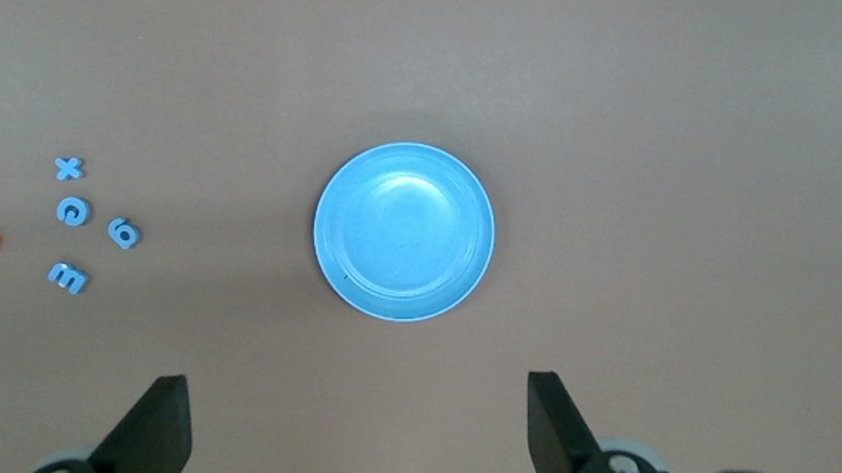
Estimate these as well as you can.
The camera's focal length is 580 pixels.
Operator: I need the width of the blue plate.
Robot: about 19.8 cm
